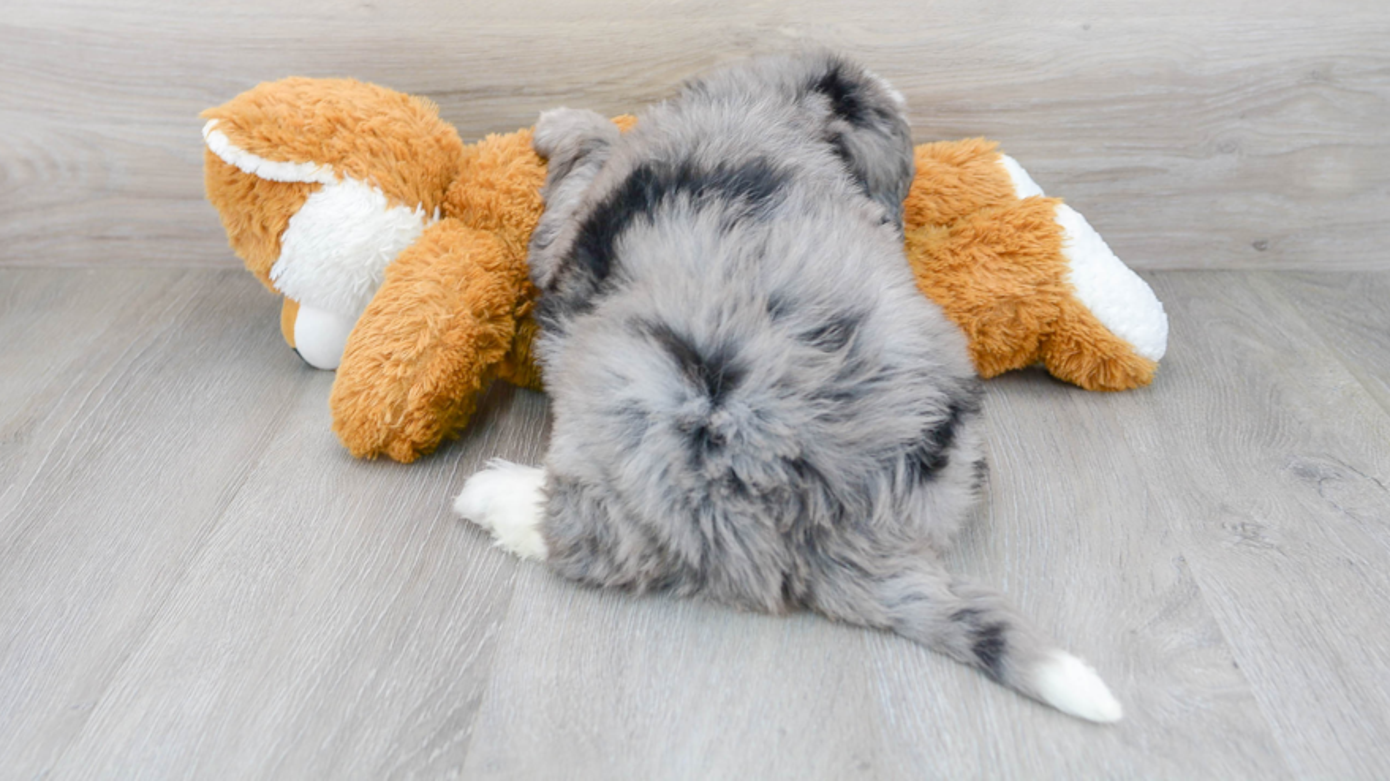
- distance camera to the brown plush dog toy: 767 millimeters.
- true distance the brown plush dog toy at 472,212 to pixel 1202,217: 463 millimeters.
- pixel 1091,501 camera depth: 686 millimeters.
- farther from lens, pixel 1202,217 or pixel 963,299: Pixel 1202,217.
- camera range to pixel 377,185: 751 millimeters.
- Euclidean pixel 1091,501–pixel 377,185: 402 millimeters.
